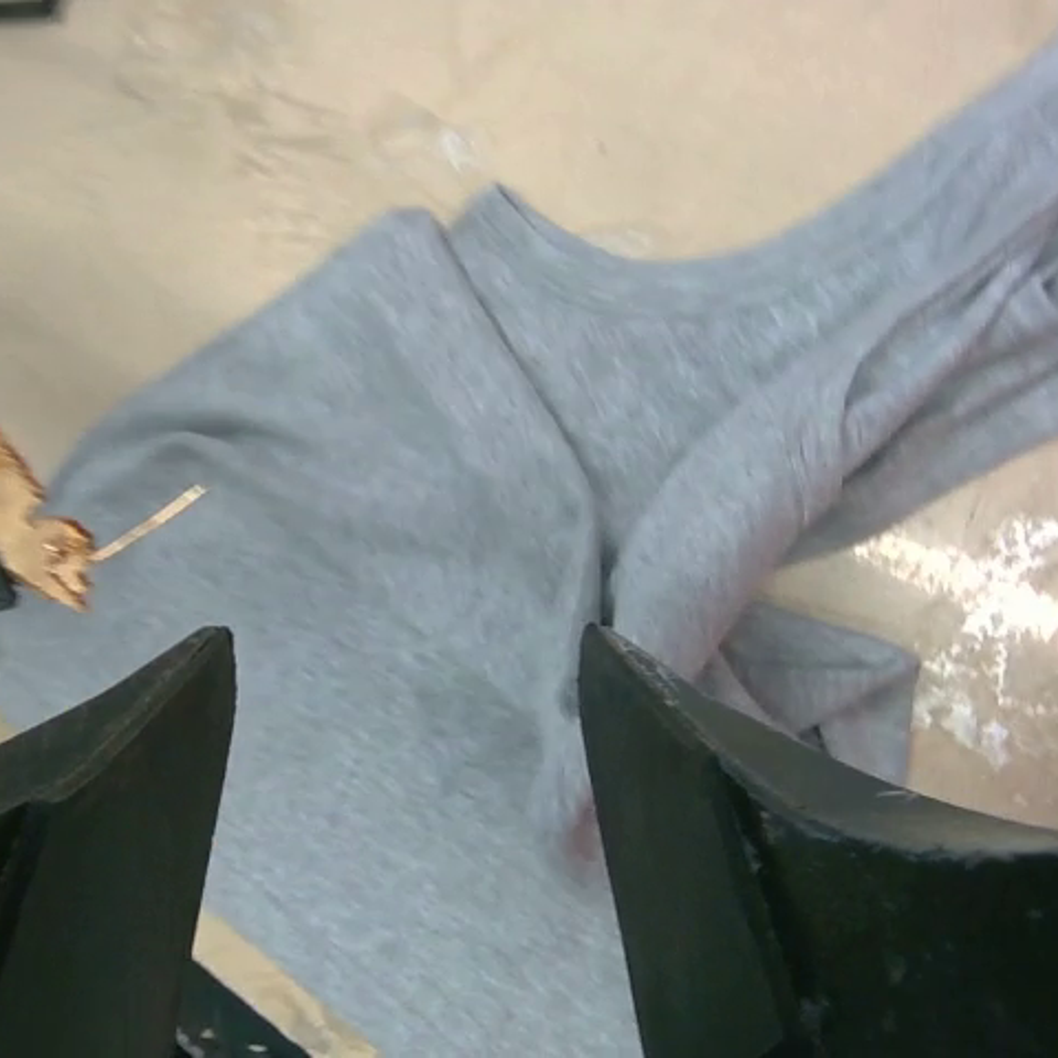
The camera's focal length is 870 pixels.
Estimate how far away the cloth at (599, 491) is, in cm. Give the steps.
Actual size ≈ 39.3 cm
Opposite edges: (209, 902), (963, 110)
Apparent size = √((963 - 209)² + (902 - 110)²) = 1094 px
Depth = focal length · actual size / apparent size = 870 · 39.3 / 1094 = 31.3 cm
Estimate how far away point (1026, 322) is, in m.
0.242
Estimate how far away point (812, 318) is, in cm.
28.5
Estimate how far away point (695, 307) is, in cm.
29.8
